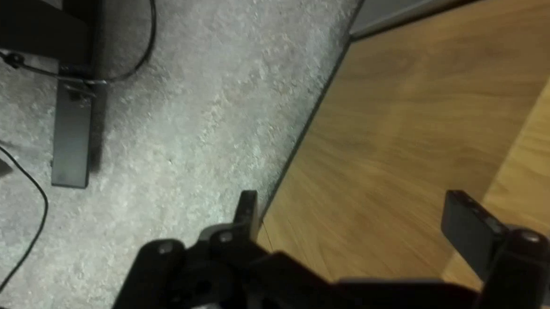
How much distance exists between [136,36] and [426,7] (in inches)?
24.35

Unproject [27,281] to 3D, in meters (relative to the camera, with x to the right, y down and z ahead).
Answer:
(-0.607, 0.310, 0.852)

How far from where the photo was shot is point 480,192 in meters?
0.279

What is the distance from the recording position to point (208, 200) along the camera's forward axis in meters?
0.896

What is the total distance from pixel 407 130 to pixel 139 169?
660 mm

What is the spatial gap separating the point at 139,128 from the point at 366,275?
0.660 metres

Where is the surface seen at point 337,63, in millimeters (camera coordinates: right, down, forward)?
(160, -235, 890)

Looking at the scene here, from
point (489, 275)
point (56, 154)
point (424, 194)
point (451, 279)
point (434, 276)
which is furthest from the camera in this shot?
point (56, 154)

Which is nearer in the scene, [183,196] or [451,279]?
[451,279]

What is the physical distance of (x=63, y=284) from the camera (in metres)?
0.868

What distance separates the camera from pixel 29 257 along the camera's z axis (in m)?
0.845

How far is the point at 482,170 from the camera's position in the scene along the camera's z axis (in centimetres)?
29.0

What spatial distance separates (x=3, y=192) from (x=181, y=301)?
92.5cm

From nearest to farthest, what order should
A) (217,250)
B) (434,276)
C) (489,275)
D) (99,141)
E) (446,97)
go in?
(489,275), (217,250), (434,276), (446,97), (99,141)

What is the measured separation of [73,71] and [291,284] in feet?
2.622

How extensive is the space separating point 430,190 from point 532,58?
5.68 inches

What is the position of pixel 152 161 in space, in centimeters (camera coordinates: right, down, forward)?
(-30.2, 1.6, 85.6)

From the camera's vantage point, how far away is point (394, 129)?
1.491 feet

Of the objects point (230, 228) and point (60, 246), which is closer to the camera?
point (230, 228)

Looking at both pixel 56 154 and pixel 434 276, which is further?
pixel 56 154

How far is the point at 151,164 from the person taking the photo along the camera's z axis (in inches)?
33.74

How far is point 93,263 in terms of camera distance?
2.860 feet

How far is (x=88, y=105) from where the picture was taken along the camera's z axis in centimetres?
74.4
